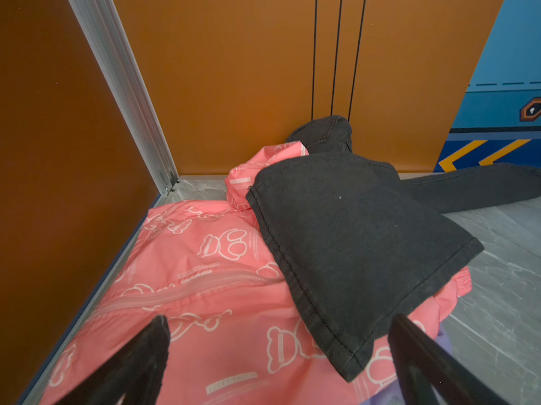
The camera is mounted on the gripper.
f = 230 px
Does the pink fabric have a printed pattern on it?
Yes, it has pale outlined shapes.
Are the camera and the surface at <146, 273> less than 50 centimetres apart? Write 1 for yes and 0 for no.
1
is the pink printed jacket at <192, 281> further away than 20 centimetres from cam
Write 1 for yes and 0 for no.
1
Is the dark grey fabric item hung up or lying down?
It is lying down, draped loosely over other fabric.
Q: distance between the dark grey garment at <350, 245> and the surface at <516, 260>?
29.0 centimetres.
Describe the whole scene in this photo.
A dark grey fabric item lies on top of pink printed fabric on a grey, marble-look surface. Orange panels stand behind and to the left, with a blue patterned area at the upper right. Two dark gripper fingers reach in from the bottom edge.
